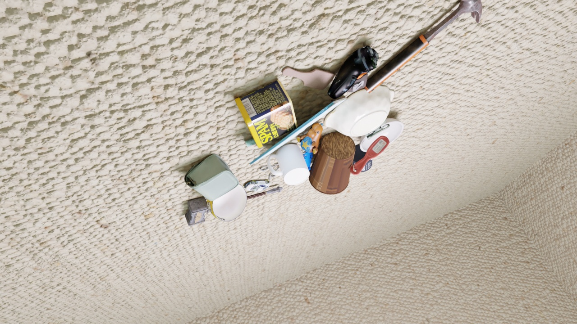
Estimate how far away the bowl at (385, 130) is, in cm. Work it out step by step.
Edges: (361, 150), (400, 121)
True span across the line of sight: about 15.2 cm
Span in pixels = sqrt((400 - 361)^2 + (150 - 121)^2) = 49 px
Focal length: about 410 px
Depth = focal length * true span / span in pixels = 410 * 15.2 / 49 = 127.2 cm
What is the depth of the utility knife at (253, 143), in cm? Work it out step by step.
Edges: (244, 141), (296, 128)
True span across the line of sight: about 13.8 cm
Span in pixels = sqrt((296 - 244)^2 + (141 - 128)^2) = 54 px
Depth = focal length * true span / span in pixels = 410 * 13.8 / 54 = 104.8 cm
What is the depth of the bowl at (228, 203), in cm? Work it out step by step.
Edges: (212, 214), (246, 193)
True span across the line of sight: about 11.4 cm
Span in pixels = sqrt((246 - 212)^2 + (214 - 193)^2) = 40 px
Depth = focal length * true span / span in pixels = 410 * 11.4 / 40 = 116.8 cm
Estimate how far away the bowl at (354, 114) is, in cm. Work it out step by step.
Edges: (339, 132), (389, 89)
True span across the line of sight: about 18.2 cm
Span in pixels = sqrt((389 - 339)^2 + (132 - 89)^2) = 66 px
Depth = focal length * true span / span in pixels = 410 * 18.2 / 66 = 113.1 cm
